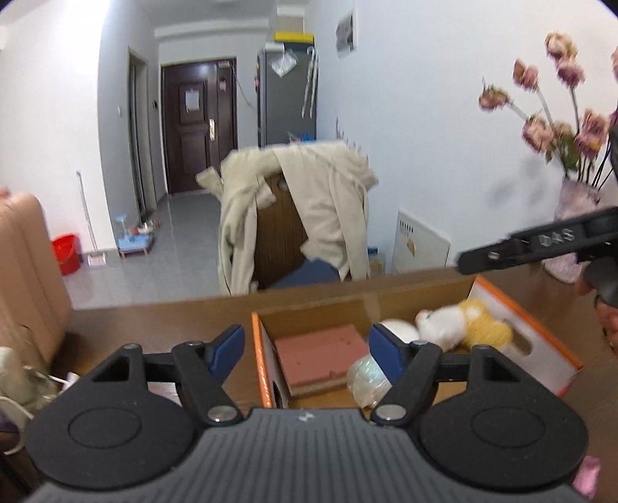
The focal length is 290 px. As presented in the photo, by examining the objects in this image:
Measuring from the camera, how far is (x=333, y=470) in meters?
0.042

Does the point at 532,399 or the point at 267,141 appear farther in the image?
the point at 267,141

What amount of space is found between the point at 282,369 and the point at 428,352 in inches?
8.93

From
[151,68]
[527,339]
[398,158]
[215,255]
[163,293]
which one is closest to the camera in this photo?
[527,339]

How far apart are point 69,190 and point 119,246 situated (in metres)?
0.722

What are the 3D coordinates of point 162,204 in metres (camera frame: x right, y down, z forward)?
(-2.115, -0.771, 3.762)

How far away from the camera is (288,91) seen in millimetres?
2452

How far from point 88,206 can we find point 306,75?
2356 mm

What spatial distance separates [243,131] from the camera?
4040mm

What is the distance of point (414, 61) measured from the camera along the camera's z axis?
3.485 feet

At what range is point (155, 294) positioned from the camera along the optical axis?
1.772m

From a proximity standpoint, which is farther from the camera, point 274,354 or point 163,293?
point 163,293

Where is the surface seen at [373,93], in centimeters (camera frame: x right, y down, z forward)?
(38.8, -98.2, 150.4)

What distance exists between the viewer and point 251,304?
0.448m

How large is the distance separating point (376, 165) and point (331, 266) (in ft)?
3.234

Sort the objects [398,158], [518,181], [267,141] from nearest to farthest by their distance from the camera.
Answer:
[518,181], [398,158], [267,141]

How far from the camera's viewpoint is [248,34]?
130.77 inches

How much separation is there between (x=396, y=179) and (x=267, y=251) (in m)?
0.860

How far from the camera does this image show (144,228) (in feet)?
8.280

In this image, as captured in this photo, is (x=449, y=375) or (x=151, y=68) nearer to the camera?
(x=449, y=375)

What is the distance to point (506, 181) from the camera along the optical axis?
2.461ft

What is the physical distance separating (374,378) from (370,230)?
163.6 centimetres

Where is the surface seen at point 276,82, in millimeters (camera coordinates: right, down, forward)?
(-309, -1672, 2381)
